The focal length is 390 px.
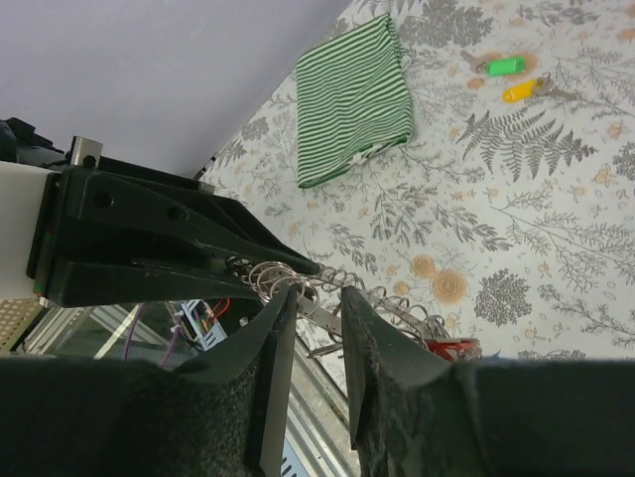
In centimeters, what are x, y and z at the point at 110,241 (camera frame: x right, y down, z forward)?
(-10.1, 0.0, 18.5)

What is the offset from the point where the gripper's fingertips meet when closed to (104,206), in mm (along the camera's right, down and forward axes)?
(-93, -34, 17)

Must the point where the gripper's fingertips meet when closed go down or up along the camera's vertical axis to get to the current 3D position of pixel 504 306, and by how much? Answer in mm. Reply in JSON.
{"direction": "down", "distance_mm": 50}

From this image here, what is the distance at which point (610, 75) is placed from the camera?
45.2 cm

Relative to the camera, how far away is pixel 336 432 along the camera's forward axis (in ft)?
1.505

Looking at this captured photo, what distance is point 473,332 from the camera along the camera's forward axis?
42.6 centimetres

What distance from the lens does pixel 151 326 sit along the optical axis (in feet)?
2.243

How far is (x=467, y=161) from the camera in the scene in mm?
500

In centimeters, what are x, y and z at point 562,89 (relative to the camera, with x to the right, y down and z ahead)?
(29.7, -18.8, 47.3)

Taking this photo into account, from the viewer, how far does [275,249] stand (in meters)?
0.219

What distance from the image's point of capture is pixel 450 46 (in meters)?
0.578

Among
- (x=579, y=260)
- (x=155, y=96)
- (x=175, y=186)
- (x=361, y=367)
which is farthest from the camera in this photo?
(x=155, y=96)

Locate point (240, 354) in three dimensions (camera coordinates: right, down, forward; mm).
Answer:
(-17, 23, 81)

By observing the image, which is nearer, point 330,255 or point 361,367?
point 361,367

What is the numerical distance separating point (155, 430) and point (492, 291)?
0.451m

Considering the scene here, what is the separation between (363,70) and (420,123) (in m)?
0.151

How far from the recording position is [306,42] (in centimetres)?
79.6

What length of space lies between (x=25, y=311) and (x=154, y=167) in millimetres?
447

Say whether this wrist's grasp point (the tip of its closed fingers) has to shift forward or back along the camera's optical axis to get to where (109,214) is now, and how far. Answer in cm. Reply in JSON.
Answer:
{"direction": "forward", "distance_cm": 1.9}

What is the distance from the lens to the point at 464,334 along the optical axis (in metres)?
0.430

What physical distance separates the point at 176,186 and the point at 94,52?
549 millimetres

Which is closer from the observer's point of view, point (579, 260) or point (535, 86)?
point (579, 260)

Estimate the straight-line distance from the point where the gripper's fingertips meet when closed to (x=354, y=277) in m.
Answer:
0.336

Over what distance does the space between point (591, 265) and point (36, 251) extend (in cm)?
46.2

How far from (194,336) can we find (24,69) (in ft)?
1.544

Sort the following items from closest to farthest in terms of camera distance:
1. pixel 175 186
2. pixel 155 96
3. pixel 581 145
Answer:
pixel 175 186, pixel 581 145, pixel 155 96

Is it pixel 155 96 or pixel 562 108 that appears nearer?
pixel 562 108
